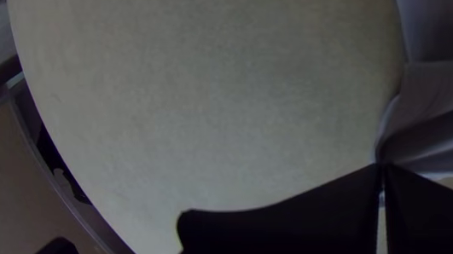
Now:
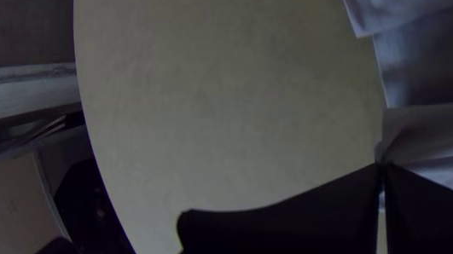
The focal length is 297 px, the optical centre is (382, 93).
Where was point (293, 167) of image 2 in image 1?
out of view
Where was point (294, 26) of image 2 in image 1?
out of view
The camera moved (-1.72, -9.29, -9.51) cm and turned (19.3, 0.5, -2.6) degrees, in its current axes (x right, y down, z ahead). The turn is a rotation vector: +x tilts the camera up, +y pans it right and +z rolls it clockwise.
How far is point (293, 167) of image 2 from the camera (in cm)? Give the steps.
Match in image 1: out of view, so can't triangulate
Depth by eye: about 20.6 cm
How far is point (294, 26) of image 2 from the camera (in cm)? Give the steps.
Match in image 1: out of view, so can't triangulate
Depth by eye: about 19.7 cm
